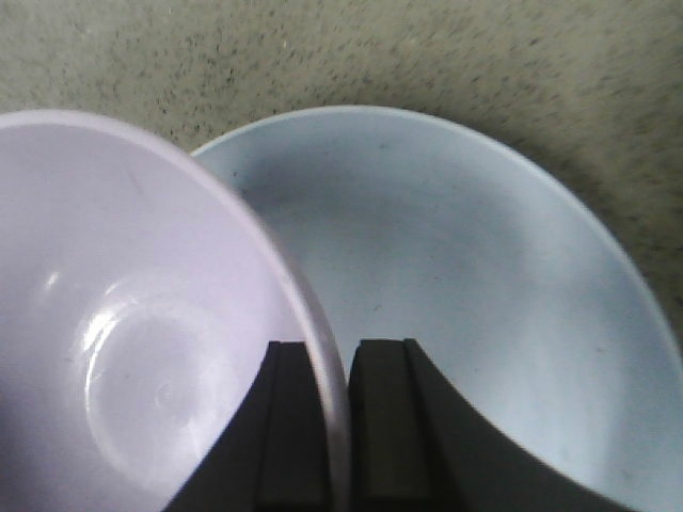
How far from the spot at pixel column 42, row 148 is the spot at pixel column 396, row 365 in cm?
9.0 cm
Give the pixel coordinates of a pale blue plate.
column 480, row 300
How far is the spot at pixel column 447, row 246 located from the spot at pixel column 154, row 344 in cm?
10.1 cm
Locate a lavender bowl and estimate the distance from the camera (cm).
column 129, row 353, 15.9 cm
